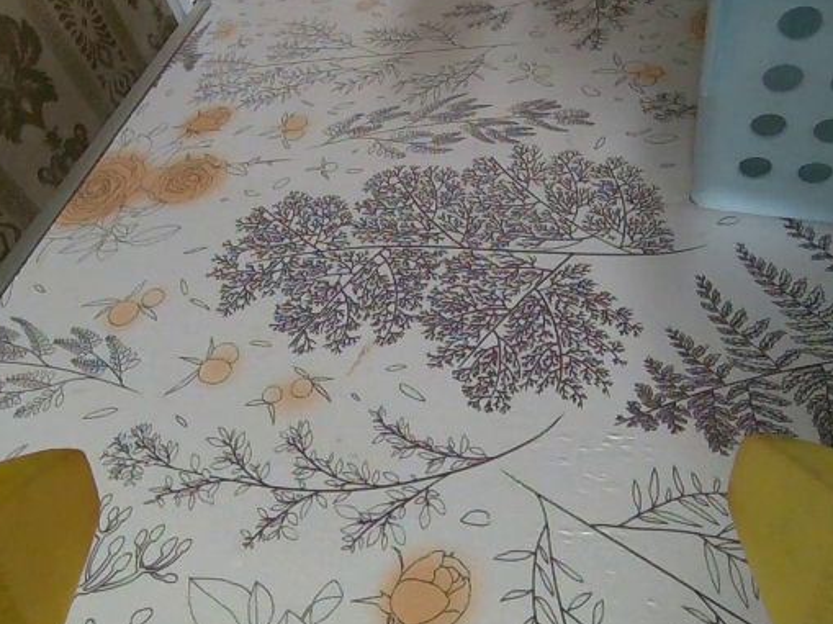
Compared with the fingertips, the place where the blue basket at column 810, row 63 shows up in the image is higher.
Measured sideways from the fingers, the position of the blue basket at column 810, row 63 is 9.5 cm to the right.
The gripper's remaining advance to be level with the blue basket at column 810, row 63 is 8.3 cm.
